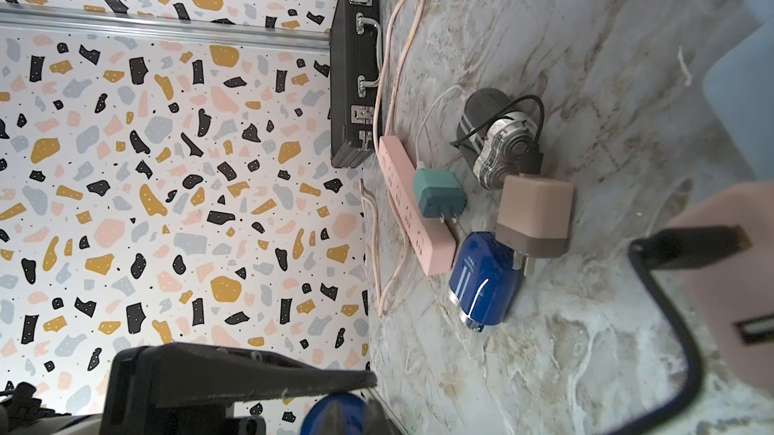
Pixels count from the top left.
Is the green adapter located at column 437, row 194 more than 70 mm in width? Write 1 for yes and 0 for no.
0

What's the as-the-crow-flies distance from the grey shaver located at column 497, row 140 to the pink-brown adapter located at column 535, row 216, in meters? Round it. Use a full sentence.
Going straight from the grey shaver located at column 497, row 140 to the pink-brown adapter located at column 535, row 216 covers 0.06 m.

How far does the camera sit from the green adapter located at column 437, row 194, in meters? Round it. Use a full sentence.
From the lens, the green adapter located at column 437, row 194 is about 0.34 m away.

